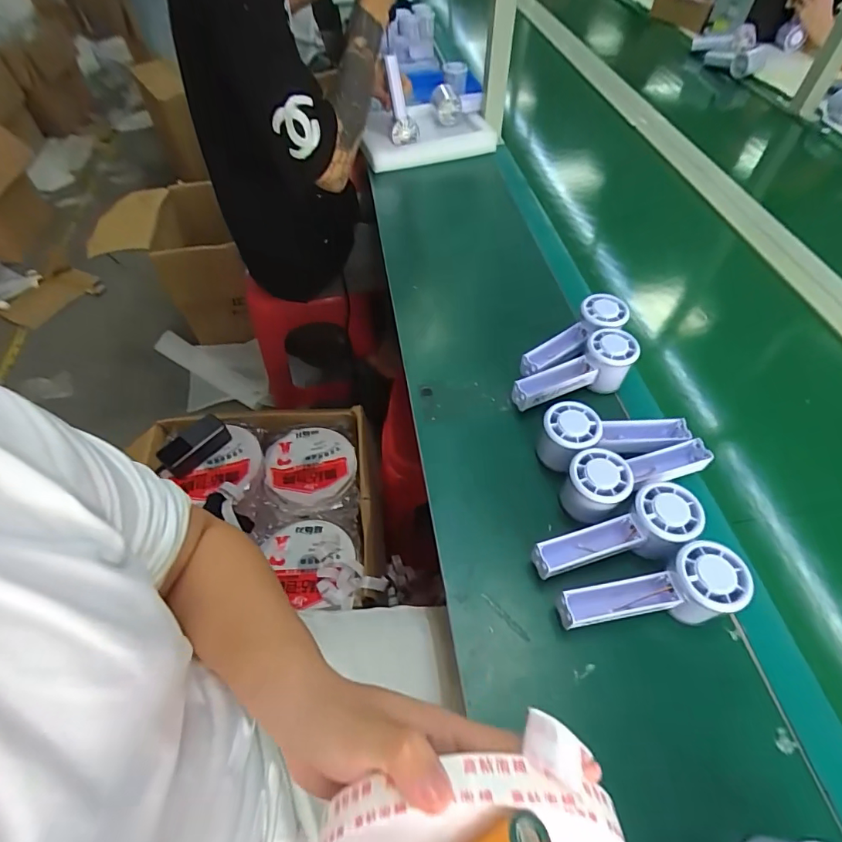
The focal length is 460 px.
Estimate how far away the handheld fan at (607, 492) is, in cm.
46.5
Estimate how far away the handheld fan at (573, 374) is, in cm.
53.9
